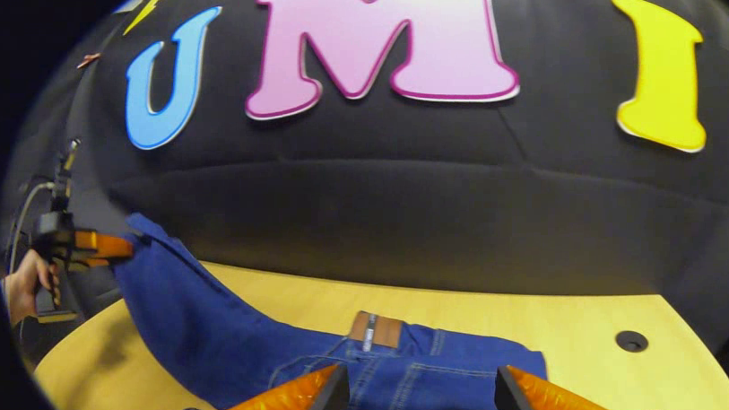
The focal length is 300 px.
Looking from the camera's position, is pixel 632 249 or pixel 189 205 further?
pixel 189 205

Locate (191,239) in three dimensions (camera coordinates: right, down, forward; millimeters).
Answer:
(-416, 70, 590)

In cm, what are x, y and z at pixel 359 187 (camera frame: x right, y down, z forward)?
(-0.8, -2.9, 41.1)

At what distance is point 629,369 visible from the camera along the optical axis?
17.7 centimetres

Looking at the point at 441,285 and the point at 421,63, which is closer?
the point at 421,63

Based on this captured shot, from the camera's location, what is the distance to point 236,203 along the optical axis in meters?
0.492

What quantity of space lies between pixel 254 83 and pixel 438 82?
0.267 m

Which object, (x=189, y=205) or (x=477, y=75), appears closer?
(x=477, y=75)

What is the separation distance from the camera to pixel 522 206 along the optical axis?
350 mm

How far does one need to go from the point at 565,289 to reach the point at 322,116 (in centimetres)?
48.8

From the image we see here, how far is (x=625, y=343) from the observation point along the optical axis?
22.4 cm

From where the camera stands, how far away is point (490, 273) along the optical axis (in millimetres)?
407

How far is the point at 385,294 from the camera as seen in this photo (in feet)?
1.509

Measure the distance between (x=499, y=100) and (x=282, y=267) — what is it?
19.34 inches

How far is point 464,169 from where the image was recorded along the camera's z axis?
1.170 ft

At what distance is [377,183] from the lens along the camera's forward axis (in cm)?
40.1

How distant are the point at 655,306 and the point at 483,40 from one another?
55.7 cm

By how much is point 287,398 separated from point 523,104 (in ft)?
1.287

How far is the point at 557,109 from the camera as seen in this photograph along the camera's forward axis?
287 millimetres

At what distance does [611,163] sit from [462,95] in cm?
22.8

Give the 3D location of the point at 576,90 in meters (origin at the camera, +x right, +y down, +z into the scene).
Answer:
(0.255, -0.186, 0.268)
